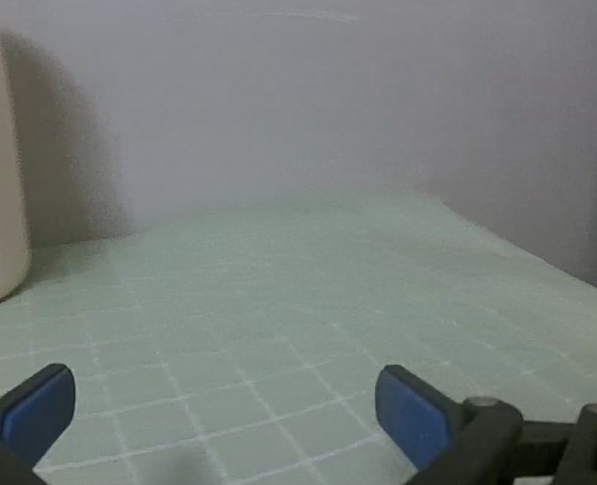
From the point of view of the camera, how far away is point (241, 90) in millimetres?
489

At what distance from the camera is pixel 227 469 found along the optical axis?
0.720 feet

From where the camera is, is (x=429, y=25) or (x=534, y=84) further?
(x=534, y=84)

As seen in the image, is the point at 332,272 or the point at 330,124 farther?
the point at 330,124

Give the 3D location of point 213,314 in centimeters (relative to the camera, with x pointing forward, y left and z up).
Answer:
(34.7, 5.4, -4.7)

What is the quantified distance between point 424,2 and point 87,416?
526 millimetres

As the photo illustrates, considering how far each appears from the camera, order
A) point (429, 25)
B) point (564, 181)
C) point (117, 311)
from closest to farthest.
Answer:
point (117, 311) → point (429, 25) → point (564, 181)

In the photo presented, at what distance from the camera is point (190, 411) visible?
0.836ft

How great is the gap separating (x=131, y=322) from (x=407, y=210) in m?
0.330

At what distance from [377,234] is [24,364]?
322 millimetres

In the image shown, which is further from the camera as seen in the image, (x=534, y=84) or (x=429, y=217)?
(x=534, y=84)

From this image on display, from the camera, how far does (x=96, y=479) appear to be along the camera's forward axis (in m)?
0.205

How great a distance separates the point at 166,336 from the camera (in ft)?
1.044

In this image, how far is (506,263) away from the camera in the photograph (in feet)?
1.461

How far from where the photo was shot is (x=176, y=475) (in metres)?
0.214

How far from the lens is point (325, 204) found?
56.5cm

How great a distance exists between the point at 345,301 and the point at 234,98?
0.227 metres

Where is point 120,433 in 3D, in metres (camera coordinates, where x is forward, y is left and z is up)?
(0.234, 0.081, -0.090)

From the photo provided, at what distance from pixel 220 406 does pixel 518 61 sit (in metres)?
0.593

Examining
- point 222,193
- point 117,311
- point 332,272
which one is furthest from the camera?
point 222,193

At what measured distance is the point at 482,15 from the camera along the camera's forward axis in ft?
1.951

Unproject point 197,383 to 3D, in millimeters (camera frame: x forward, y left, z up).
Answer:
(277, 52, -74)

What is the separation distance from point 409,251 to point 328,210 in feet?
0.392
